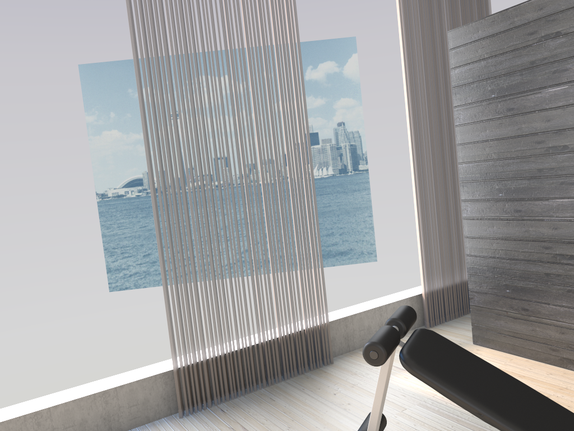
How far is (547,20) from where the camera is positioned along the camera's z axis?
108 inches

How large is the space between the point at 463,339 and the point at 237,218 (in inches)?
1155

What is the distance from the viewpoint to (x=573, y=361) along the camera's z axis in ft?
9.45

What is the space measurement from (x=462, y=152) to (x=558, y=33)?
90 cm

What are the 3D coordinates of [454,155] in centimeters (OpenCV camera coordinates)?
(137, -49, 406)

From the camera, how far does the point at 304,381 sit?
3.16 metres

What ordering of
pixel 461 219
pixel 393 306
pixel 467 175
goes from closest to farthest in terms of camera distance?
1. pixel 467 175
2. pixel 393 306
3. pixel 461 219

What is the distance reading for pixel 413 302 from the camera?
12.9 ft

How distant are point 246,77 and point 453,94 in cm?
140

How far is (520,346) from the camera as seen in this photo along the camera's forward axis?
3.16 metres

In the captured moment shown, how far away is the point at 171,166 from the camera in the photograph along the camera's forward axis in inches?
111

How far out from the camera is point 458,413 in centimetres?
255

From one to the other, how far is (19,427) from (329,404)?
1604 mm

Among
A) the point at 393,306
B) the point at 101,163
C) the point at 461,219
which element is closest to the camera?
the point at 393,306

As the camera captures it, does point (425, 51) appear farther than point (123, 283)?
No

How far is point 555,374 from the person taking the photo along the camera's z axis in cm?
288

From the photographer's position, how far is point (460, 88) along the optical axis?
10.8ft

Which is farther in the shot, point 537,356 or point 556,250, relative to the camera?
point 537,356

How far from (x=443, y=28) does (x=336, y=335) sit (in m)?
2.54

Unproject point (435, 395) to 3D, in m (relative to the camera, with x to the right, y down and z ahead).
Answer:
(0.83, 1.00, 2.78)

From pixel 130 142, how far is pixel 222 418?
31282 mm

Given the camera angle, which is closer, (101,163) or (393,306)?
(393,306)

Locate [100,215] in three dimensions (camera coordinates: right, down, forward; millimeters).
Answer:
(-12079, 18, 32216)
